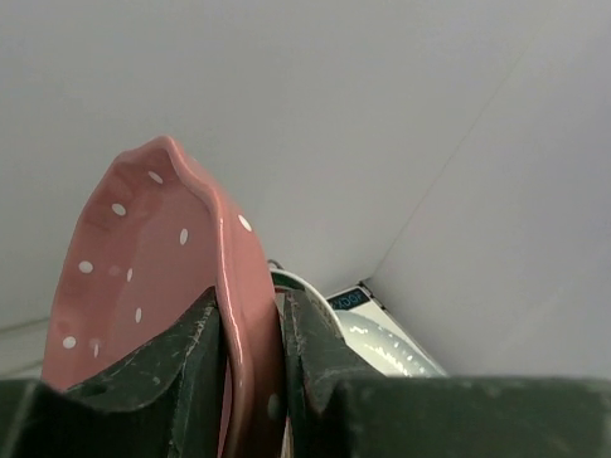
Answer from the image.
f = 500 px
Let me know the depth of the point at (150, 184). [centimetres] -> The depth is 21.7 cm.
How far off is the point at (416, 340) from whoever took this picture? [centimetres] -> I'd say 88.1 cm.
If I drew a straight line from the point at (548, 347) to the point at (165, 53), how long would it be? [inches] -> Best guess: 26.3 in.
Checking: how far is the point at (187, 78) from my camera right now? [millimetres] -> I'd say 357 mm.
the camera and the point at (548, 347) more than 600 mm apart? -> yes
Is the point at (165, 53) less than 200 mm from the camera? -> no
